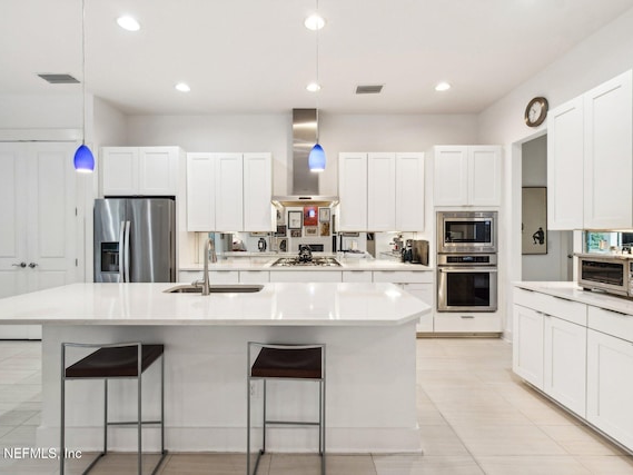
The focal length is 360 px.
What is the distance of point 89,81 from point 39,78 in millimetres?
483

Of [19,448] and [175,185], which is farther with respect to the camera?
[175,185]

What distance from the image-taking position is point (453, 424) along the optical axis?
2.48 meters

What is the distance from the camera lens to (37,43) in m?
3.07

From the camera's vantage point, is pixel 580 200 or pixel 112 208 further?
pixel 112 208

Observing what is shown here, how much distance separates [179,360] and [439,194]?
11.3 feet

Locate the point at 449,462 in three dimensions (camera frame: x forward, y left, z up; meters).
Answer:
(2.07, -0.77, -1.30)

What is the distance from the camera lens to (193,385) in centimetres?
214

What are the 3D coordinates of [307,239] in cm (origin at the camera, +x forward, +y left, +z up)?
(505, 13, -3)

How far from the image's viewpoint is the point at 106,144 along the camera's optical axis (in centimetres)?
444

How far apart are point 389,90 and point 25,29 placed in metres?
3.43

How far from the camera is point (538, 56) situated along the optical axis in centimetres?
333

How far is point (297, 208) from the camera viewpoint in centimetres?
505

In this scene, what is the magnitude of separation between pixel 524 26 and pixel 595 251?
6.22 feet

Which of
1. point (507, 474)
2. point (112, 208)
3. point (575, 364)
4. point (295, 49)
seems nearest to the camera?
point (507, 474)

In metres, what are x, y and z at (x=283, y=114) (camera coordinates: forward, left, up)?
(4.93, 0.46, 1.71)

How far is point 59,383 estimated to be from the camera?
83.8 inches

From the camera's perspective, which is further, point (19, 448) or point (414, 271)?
point (414, 271)

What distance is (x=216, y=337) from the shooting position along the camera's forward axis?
2.13 m

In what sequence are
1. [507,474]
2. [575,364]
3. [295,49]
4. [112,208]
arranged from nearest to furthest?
[507,474] < [575,364] < [295,49] < [112,208]

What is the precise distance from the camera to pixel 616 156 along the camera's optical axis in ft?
7.48

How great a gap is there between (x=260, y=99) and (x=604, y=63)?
11.0 ft

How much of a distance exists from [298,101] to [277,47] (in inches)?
52.9
